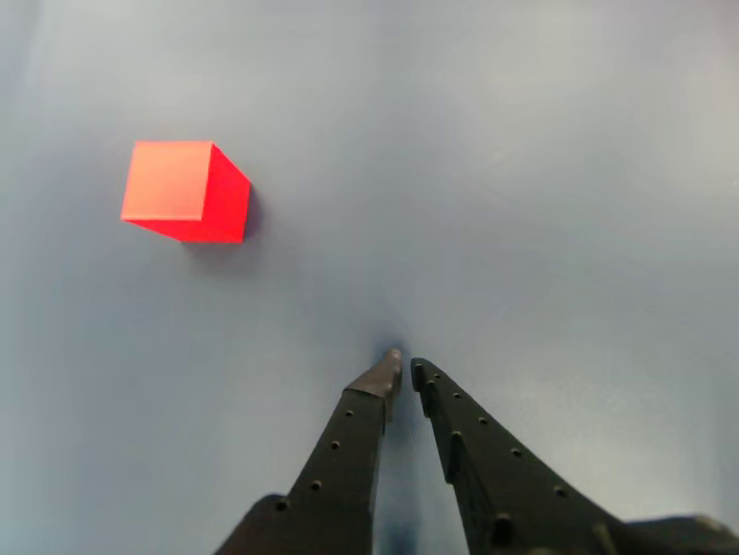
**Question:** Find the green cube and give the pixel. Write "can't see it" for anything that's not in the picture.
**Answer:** can't see it

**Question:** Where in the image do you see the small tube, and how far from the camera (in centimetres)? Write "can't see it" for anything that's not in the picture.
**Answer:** can't see it

